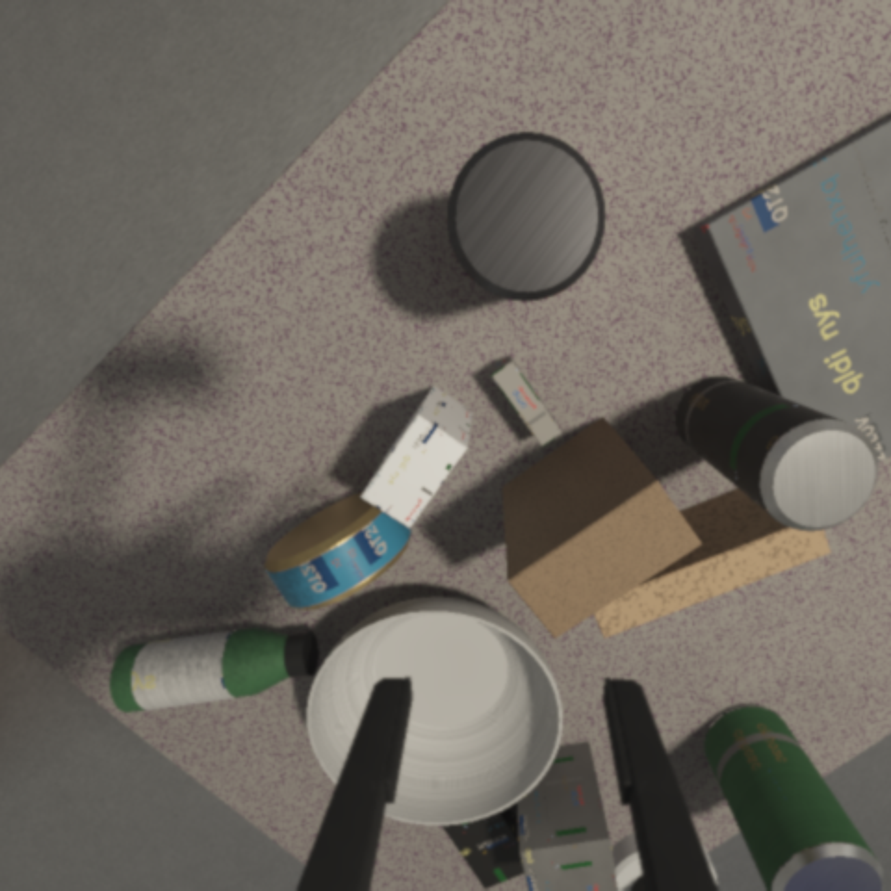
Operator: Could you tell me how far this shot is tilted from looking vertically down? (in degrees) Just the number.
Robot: 16
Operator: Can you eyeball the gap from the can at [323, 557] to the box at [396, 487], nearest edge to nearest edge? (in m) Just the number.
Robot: 0.011
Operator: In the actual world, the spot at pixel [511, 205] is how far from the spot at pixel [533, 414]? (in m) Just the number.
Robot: 0.142
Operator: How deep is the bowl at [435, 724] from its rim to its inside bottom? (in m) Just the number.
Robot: 0.054
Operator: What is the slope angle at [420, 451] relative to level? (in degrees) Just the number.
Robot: 0
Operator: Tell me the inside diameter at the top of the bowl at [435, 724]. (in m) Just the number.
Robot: 0.162
